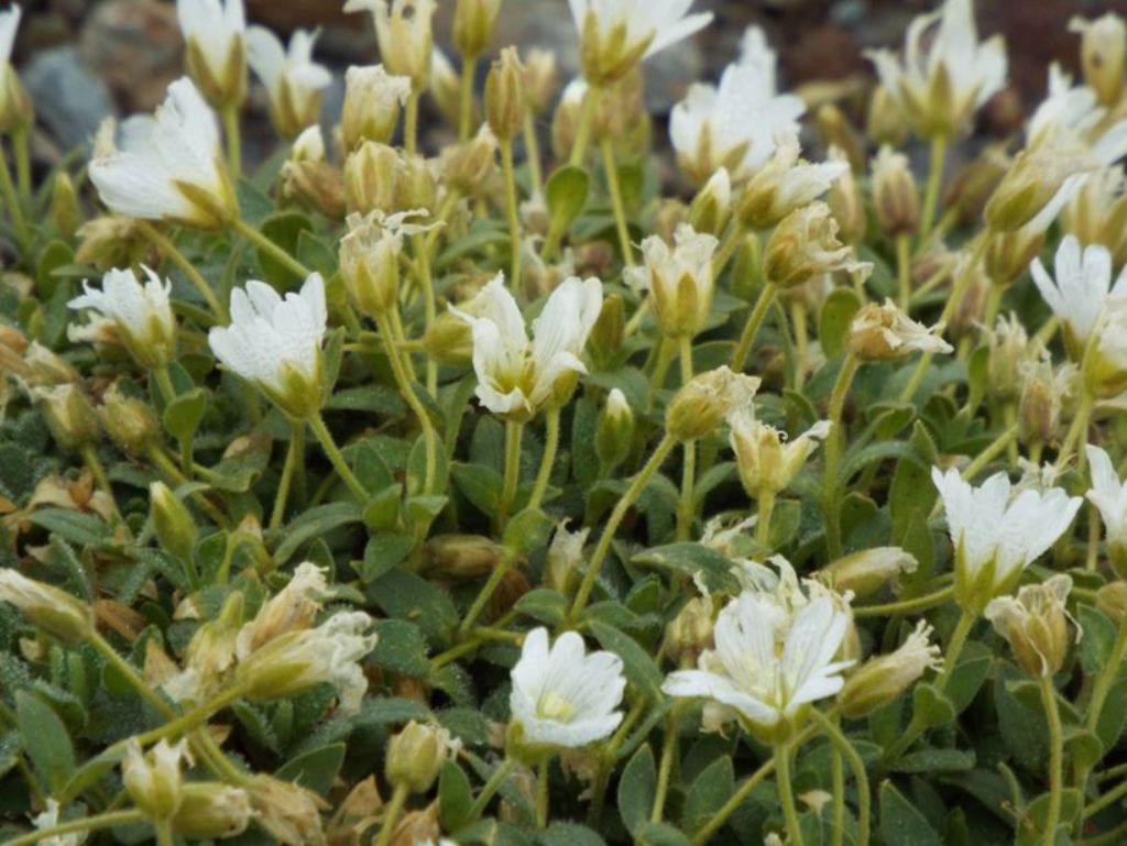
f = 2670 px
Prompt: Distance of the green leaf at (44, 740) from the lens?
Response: approx. 13.0 inches

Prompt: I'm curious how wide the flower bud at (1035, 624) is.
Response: approx. 0.4 inches

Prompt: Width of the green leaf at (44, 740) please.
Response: approx. 0.2 inches

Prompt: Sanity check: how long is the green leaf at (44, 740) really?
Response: approx. 0.5 inches

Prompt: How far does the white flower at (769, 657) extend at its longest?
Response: approx. 0.9 inches

